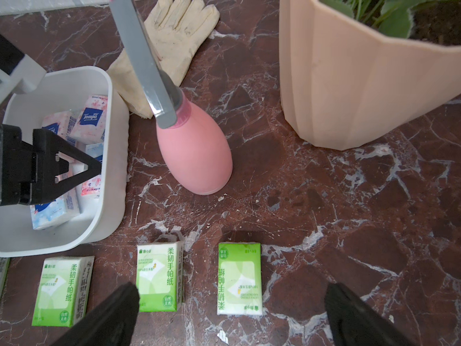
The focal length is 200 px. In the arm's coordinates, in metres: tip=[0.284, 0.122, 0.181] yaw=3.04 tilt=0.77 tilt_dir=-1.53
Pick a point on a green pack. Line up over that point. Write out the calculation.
Green pack: at (239, 300)
Where the gripper would land: (249, 262)
Error right in the picture ≈ -0.012 m
Error up in the picture ≈ -0.037 m
Picture right, in the arm's axes = (cos(yaw), sin(yaw)) = (cos(3.04), sin(3.04)) = (-0.995, 0.101)
Picture up, in the arm's axes = (-sin(yaw), cos(yaw)) = (-0.101, -0.995)
Move = error right × picture right + error up × picture up = -0.012 × (-0.995, 0.101) + (-0.037) × (-0.101, -0.995) = (0.016, 0.036) m
Goal = tip + move = (0.284, 0.122) + (0.016, 0.036) = (0.300, 0.158) m
Distance to move = √(0.016² + 0.036²) = 0.039 m
Lined up before moving (within 0.02 m)? 0.039 ≥ 0.02, so no
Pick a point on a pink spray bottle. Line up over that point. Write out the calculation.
Pink spray bottle: at (192, 140)
Where the gripper would land: (249, 262)
Error right in the picture ≈ -0.047 m
Error up in the picture ≈ 0.106 m
Picture right, in the arm's axes = (cos(yaw), sin(yaw)) = (cos(3.04), sin(3.04)) = (-0.995, 0.101)
Picture up, in the arm's axes = (-sin(yaw), cos(yaw)) = (-0.101, -0.995)
Move = error right × picture right + error up × picture up = -0.047 × (-0.995, 0.101) + 0.106 × (-0.101, -0.995) = (0.036, -0.110) m
Goal = tip + move = (0.284, 0.122) + (0.036, -0.110) = (0.320, 0.012) m
Distance to move = √(0.036² + (-0.110)²) = 0.116 m
Lined up before moving (within 0.02 m)? 0.116 ≥ 0.02, so no
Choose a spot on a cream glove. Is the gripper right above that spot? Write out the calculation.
Cream glove: at (180, 23)
Where the gripper would land: (249, 262)
Error right in the picture ≈ -0.124 m
Error up in the picture ≈ 0.391 m
Picture right, in the arm's axes = (cos(yaw), sin(yaw)) = (cos(3.04), sin(3.04)) = (-0.995, 0.101)
Picture up, in the arm's axes = (-sin(yaw), cos(yaw)) = (-0.101, -0.995)
Move = error right × picture right + error up × picture up = -0.124 × (-0.995, 0.101) + 0.391 × (-0.101, -0.995) = (0.084, -0.402) m
Goal = tip + move = (0.284, 0.122) + (0.084, -0.402) = (0.368, -0.280) m
Distance to move = √(0.084² + (-0.402)²) = 0.411 m
Lined up (within 0.02 m)? 0.411 ≥ 0.02, so no
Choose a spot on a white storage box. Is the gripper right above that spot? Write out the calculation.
White storage box: at (10, 237)
Where the gripper would land: (249, 262)
Error right in the picture ≈ -0.315 m
Error up in the picture ≈ 0.023 m
Picture right, in the arm's axes = (cos(yaw), sin(yaw)) = (cos(3.04), sin(3.04)) = (-0.995, 0.101)
Picture up, in the arm's axes = (-sin(yaw), cos(yaw)) = (-0.101, -0.995)
Move = error right × picture right + error up × picture up = -0.315 × (-0.995, 0.101) + 0.023 × (-0.101, -0.995) = (0.311, -0.055) m
Goal = tip + move = (0.284, 0.122) + (0.311, -0.055) = (0.595, 0.067) m
Distance to move = √(0.311² + (-0.055)²) = 0.316 m
Lined up (within 0.02 m)? 0.316 ≥ 0.02, so no
